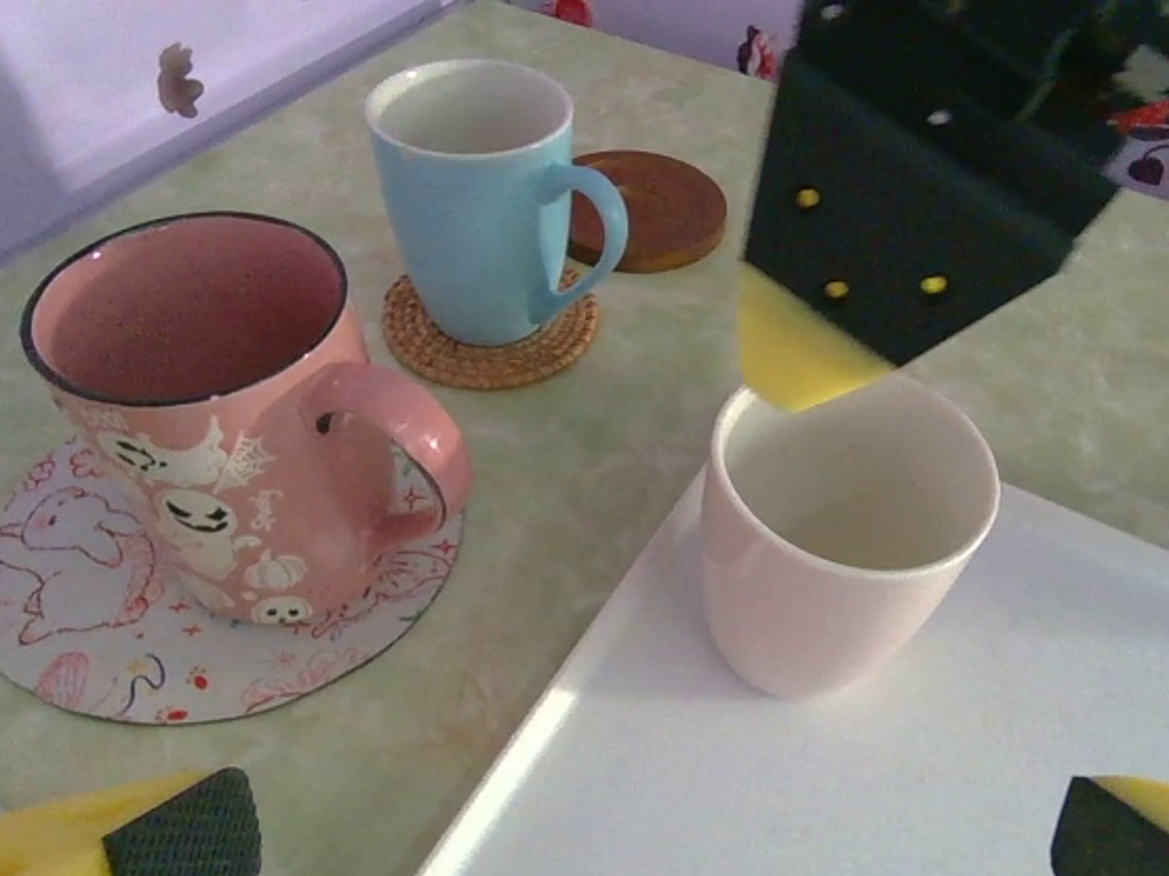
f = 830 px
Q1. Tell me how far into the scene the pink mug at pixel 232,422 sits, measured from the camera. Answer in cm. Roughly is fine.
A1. 22 centimeters.

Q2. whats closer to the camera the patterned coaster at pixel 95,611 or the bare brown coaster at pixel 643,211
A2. The patterned coaster.

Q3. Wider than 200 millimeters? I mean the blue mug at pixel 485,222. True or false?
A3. False.

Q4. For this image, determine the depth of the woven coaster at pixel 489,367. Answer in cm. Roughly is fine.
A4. 39 centimeters.

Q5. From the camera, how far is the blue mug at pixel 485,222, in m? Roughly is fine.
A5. 0.33 meters.

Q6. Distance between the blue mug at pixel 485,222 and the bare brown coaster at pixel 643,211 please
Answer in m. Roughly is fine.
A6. 0.16 meters.

